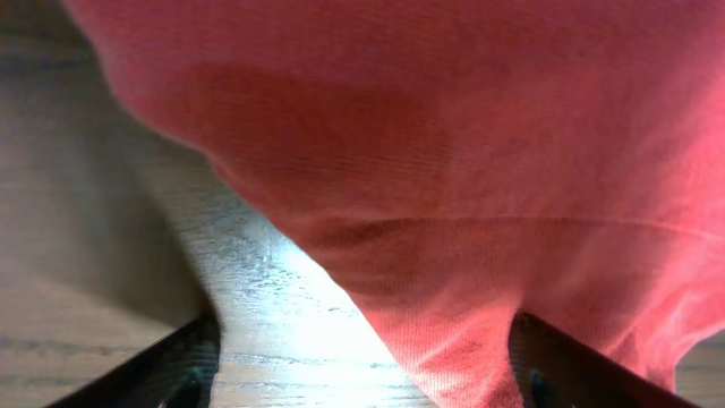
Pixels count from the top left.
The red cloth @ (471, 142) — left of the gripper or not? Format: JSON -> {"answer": false}
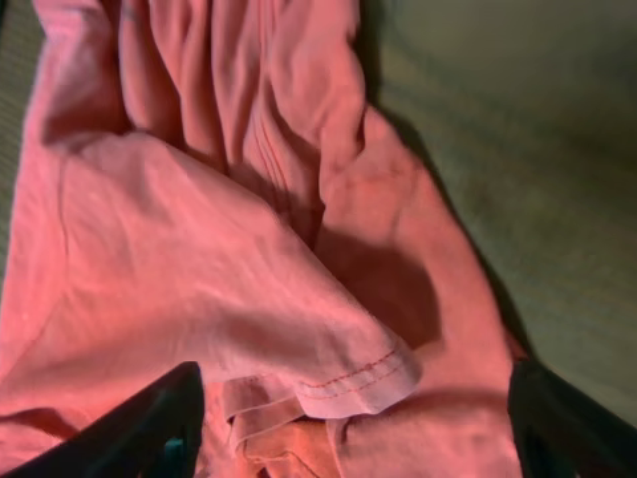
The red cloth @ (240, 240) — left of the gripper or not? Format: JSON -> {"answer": true}
